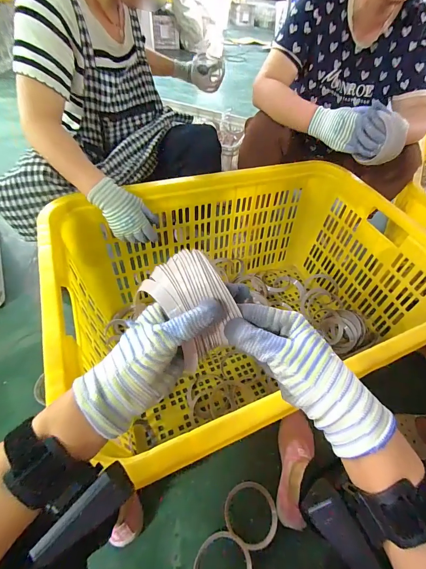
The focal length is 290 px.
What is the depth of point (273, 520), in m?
0.601
